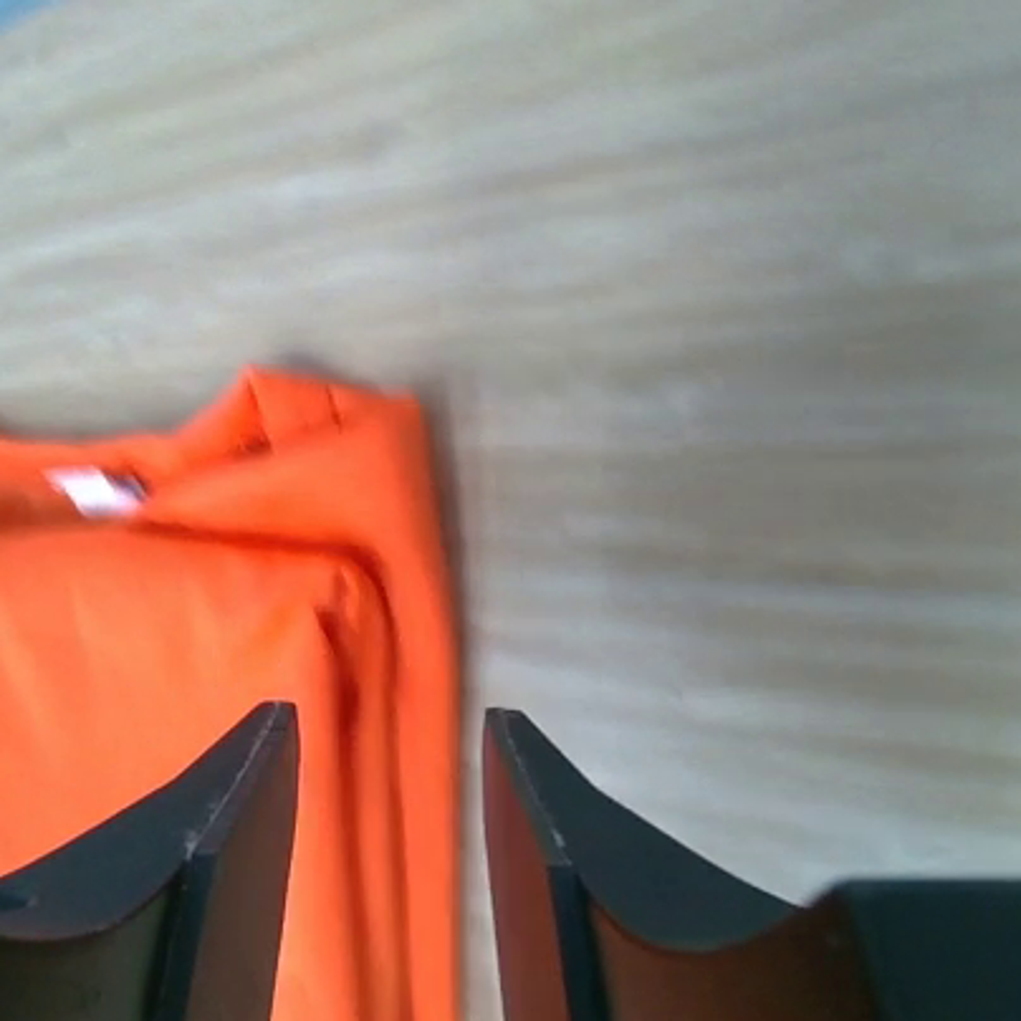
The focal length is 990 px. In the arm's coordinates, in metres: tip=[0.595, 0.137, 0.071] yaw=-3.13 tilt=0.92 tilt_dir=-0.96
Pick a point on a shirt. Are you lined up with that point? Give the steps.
Shirt: at (72, 683)
Spot straight below the gripper: (533, 672)
Gap right in the picture ≈ -0.114 m
Gap up in the picture ≈ -0.016 m
Picture right, in the arm's axes = (cos(yaw), sin(yaw)) = (cos(-3.13), sin(-3.13)) = (-1.000, -0.012)
Picture up, in the arm's axes = (-sin(yaw), cos(yaw)) = (0.012, -1.000)
Move = gap right × picture right + gap up × picture up = -0.114 × (-1.000, -0.012) + (-0.016) × (0.012, -1.000) = (0.114, 0.017) m
Goal = tip + move = (0.595, 0.137) + (0.114, 0.017) = (0.709, 0.154) m
Length of the move = √(0.114² + 0.017²) = 0.115 m
Lined up (within 0.02 m)? 0.115 ≥ 0.02, so no
